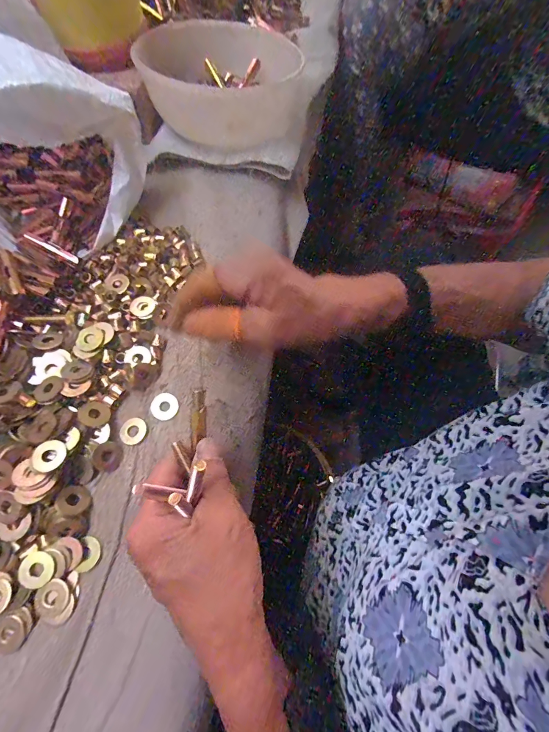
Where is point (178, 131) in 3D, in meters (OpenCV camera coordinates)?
(-0.093, -0.226, 0.321)

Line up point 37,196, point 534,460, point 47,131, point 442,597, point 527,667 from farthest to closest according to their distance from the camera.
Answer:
point 37,196
point 47,131
point 534,460
point 442,597
point 527,667

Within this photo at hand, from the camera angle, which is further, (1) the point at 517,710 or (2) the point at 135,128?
(2) the point at 135,128

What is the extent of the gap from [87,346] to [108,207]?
13.1cm

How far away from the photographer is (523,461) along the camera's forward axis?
8.69 inches

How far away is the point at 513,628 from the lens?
0.146 meters

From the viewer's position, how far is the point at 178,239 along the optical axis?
0.312 m

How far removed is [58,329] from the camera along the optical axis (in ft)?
0.883

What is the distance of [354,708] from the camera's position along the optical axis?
0.666 feet

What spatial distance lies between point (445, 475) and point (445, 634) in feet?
0.349

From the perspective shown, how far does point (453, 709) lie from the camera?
154 mm

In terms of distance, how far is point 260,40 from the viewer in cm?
34.1

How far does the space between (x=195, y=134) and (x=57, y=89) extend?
0.399ft

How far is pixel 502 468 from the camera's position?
0.745 ft

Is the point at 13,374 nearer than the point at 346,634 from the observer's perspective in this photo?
No

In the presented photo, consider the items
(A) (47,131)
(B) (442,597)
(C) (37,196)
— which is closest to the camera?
(B) (442,597)

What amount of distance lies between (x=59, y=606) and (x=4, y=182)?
1.105 ft

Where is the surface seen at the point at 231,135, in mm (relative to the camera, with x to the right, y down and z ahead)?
(-40, -214, 309)

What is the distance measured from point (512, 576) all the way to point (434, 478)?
0.313ft

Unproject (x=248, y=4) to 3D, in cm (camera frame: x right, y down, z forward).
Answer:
(-3.4, -45.9, 42.3)

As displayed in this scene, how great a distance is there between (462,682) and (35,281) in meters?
0.376

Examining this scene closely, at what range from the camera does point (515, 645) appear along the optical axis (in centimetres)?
14.0

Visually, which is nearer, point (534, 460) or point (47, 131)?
point (534, 460)
